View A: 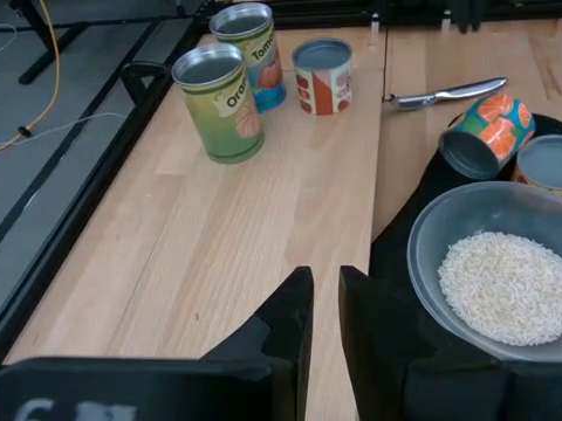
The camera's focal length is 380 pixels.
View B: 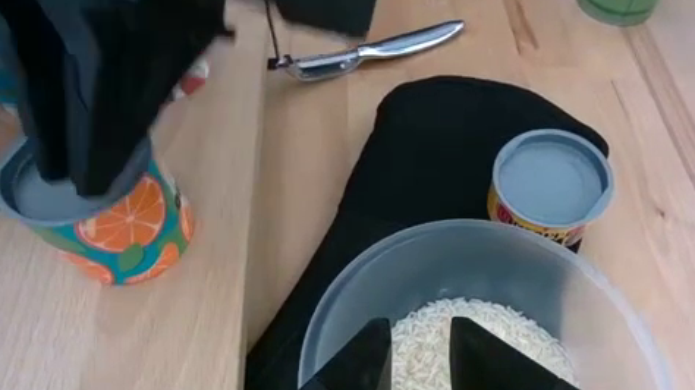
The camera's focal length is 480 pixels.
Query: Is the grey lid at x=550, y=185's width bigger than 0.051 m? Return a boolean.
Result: true
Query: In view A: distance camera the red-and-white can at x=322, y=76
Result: 0.389 m
